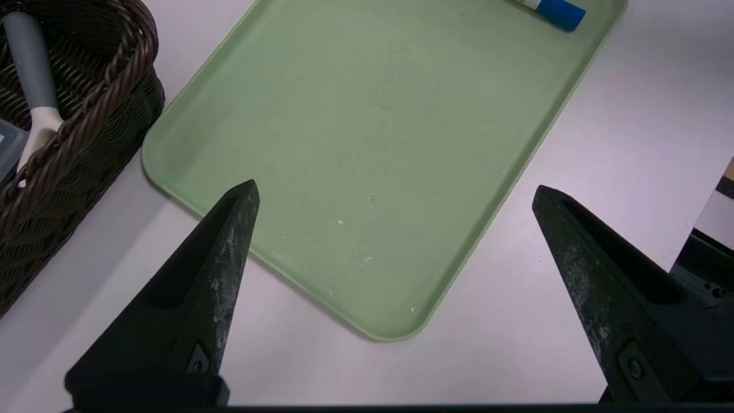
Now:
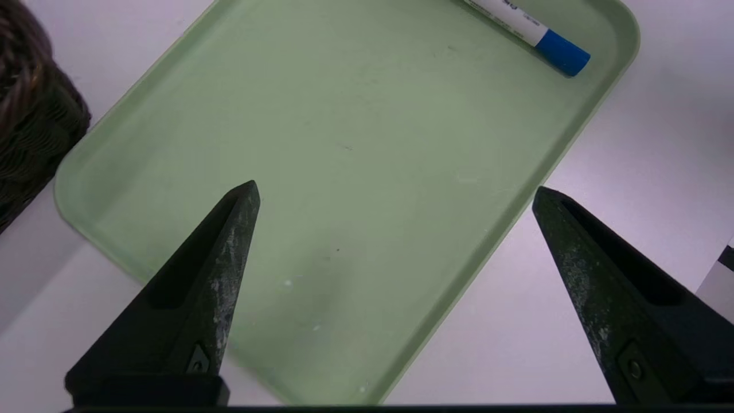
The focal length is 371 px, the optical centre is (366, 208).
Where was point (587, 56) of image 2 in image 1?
[582, 12]
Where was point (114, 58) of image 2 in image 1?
[181, 50]
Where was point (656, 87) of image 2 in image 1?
[647, 35]
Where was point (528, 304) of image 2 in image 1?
hidden
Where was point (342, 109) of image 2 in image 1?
[374, 76]
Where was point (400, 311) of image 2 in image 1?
[438, 240]
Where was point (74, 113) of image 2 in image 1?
[158, 91]
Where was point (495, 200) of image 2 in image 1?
[512, 141]
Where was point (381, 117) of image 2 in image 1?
[407, 80]
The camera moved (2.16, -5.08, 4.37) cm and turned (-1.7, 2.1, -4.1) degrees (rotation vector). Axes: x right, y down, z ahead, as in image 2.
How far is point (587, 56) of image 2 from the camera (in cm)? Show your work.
Match in image 1: (582, 12)
Lens distortion: small
Without the rotation = (582, 12) rotated by (1.7, -2.1, 4.1) degrees = (581, 18)
Parallax in y = 18 − 56 = -38 px
Pixels from centre = 18 − 208 = -190 px
Depth = (focal length × move down − pixels from centre × move ahead) / parallax = (371 × (-5.08) − (-190) × 4.37) / (-38) = (-1884.68 − (-830.3)) / (-38) = -1054.38 / (-38) = 27.7 cm
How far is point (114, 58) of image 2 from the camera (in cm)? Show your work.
Match in image 1: (181, 50)
Lens distortion: small
Without the rotation = (181, 50) rotated by (1.7, -2.1, 4.1) degrees = (174, 20)
Parallax in x = 174 − 114 = 60 px
Pixels from centre = 174 − 366 = -192 px
Depth = (focal length × move right − pixels from centre × move ahead) / parallax = (371 × 2.16 − (-192) × 4.37) / 60 = (801.36 − (-839.04)) / 60 = 1640.4 / 60 = 27.3 cm
